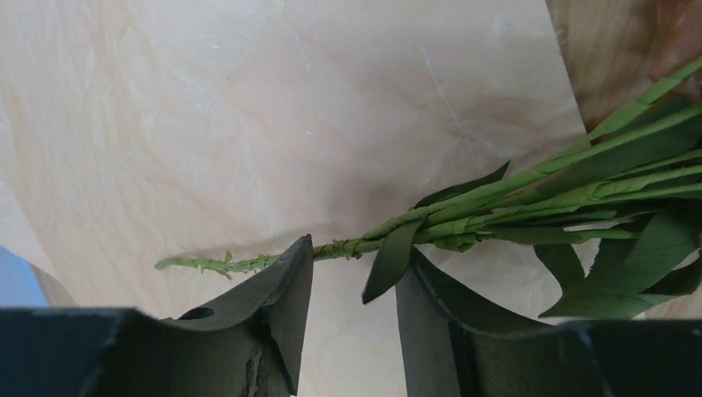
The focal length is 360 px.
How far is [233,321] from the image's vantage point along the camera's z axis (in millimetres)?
64

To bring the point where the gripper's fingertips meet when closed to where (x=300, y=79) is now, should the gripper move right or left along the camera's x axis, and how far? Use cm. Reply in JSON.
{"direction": "left", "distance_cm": 2.1}

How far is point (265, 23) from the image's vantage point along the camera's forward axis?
13.9cm

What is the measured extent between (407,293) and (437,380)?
1.64 inches

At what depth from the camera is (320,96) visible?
0.464 feet

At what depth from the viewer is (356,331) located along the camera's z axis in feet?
0.613

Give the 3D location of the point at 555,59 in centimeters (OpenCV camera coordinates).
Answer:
(5.5, -3.9, 9.8)

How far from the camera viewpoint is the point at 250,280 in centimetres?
9.6

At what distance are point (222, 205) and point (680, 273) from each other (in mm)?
194

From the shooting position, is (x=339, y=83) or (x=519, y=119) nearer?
(x=519, y=119)

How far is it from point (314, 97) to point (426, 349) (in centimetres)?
10.2

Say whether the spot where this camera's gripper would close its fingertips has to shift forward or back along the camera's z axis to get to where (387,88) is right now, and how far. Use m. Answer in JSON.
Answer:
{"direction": "back", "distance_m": 0.023}

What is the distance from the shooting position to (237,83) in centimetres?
15.9

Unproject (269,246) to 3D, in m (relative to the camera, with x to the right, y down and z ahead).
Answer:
(-0.048, 0.024, 0.195)

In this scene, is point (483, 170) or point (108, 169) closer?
point (483, 170)

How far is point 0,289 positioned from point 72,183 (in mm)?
313

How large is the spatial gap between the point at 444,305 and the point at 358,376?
0.144m

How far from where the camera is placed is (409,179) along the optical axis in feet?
0.448

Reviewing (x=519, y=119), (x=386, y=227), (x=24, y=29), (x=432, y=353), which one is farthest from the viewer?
(x=24, y=29)

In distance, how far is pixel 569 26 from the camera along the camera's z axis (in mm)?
95

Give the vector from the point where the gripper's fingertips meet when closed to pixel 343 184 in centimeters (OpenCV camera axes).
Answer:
(-0.4, -2.5, 0.4)

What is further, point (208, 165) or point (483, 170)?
point (208, 165)

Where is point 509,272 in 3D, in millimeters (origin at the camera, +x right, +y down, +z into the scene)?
(56, 26, 131)

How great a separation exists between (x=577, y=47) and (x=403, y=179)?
0.068 meters

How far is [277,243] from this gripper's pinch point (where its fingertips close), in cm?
5.8

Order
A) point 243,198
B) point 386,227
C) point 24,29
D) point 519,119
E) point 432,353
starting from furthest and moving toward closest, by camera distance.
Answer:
point 24,29 → point 243,198 → point 386,227 → point 519,119 → point 432,353

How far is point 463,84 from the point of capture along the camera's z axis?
0.113 metres
